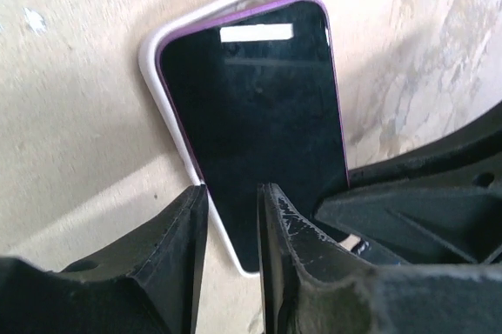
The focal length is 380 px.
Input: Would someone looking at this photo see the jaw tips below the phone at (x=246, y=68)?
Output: yes
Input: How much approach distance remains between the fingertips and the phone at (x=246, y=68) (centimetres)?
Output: 4.2
